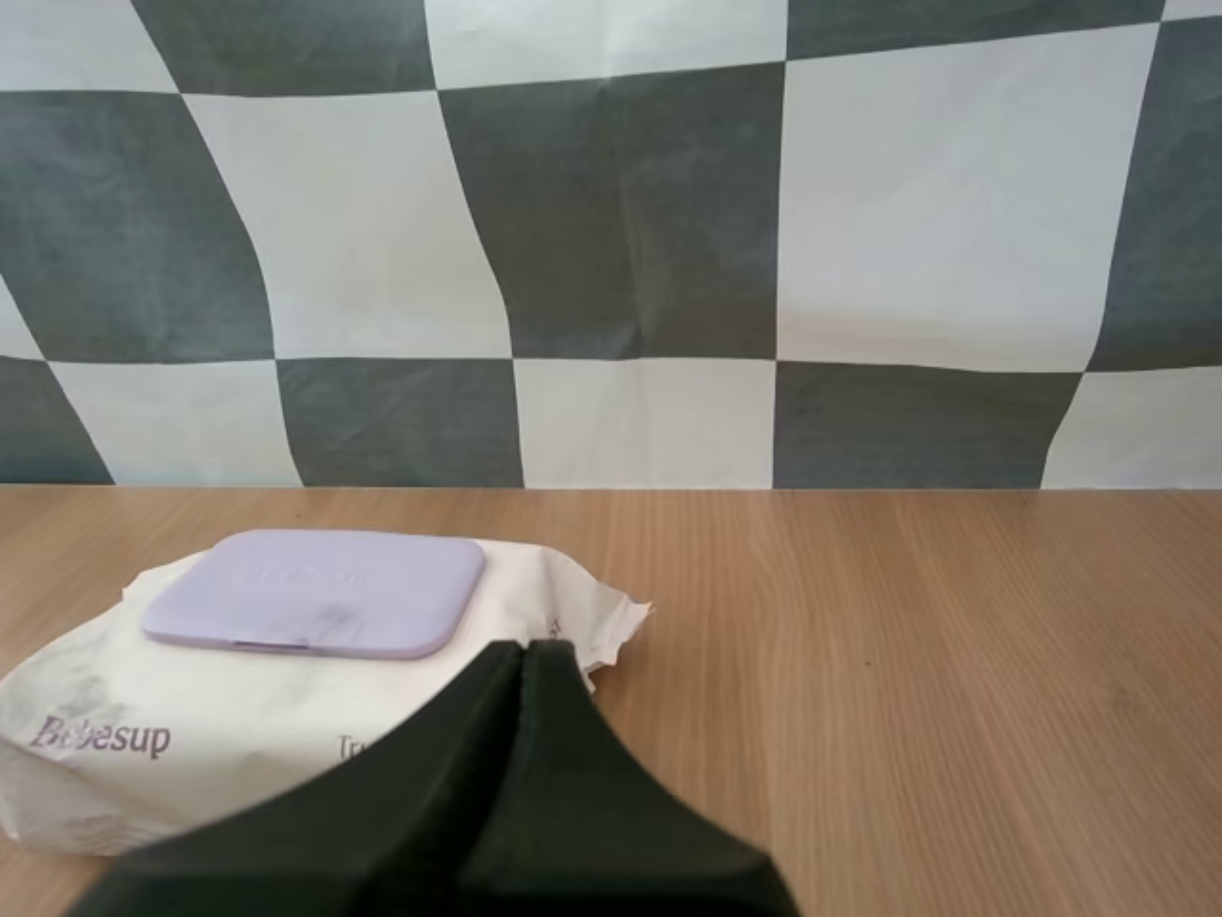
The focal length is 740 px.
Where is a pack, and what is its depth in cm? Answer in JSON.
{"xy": [289, 696], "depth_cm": 22.8}
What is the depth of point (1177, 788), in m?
0.258
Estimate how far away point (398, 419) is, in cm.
47.1
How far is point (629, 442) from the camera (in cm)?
45.5
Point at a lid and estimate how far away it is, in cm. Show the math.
Location: (316, 593)
Endpoints: (175, 582), (468, 601)
Apparent size = √((468 − 175)² + (601 − 582)²) = 294 px
Physical size ≈ 10.7 cm
Distance = focal length × physical size / apparent size = 740 × 10.7 / 294 = 26.9 cm
